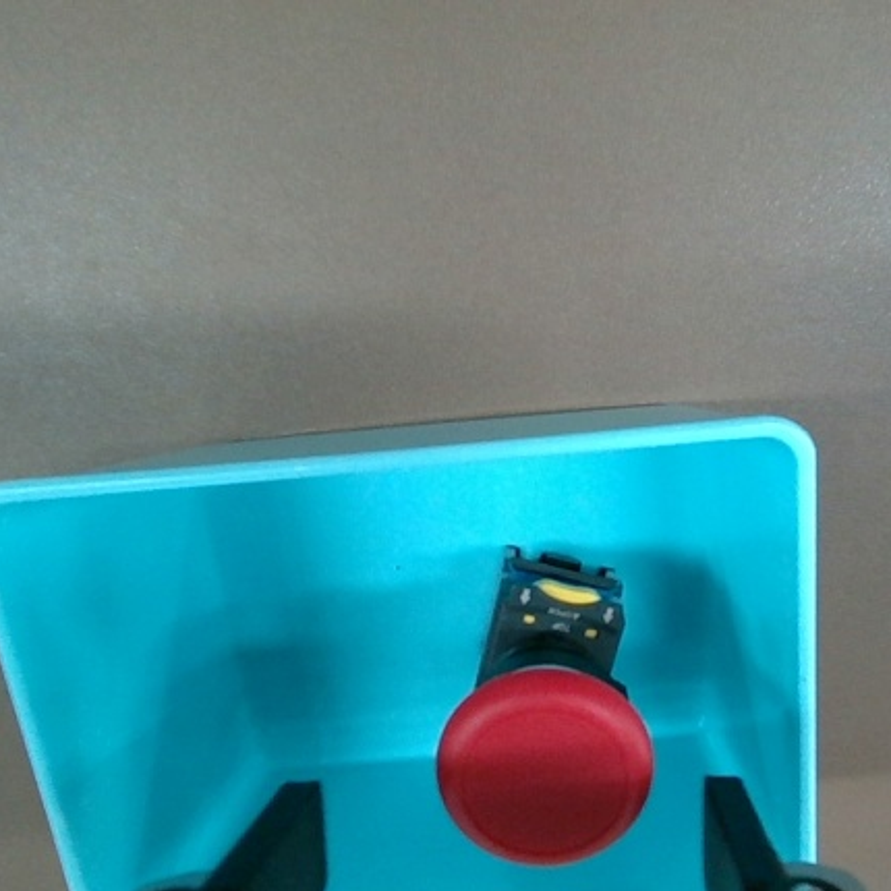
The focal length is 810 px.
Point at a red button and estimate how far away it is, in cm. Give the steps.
Location: (543, 771)
Opposite edges: (438, 765), (651, 765)
Size in pixels = 651 - 438 = 213 px
Actual size: about 3.7 cm
Depth = focal length * actual size / size in pixels = 810 * 3.7 / 213 = 14.1 cm
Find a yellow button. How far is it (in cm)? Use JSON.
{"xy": [562, 591], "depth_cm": 17.0}
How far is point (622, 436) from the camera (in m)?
0.132
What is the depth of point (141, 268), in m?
0.187
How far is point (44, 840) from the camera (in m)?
0.227
